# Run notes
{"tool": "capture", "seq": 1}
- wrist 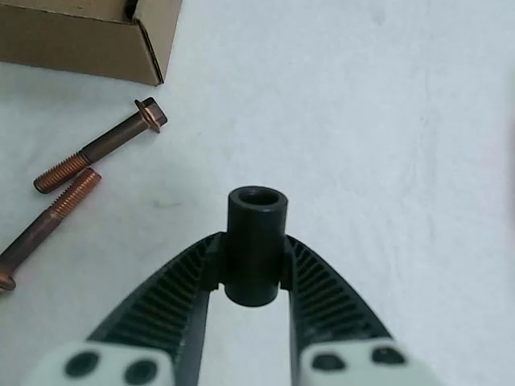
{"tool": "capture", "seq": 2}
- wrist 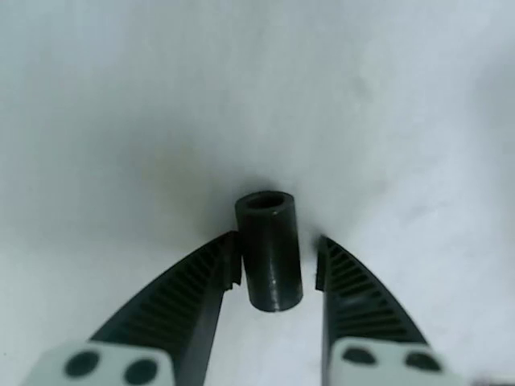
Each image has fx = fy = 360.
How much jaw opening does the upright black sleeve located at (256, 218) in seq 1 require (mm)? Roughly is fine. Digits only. 20
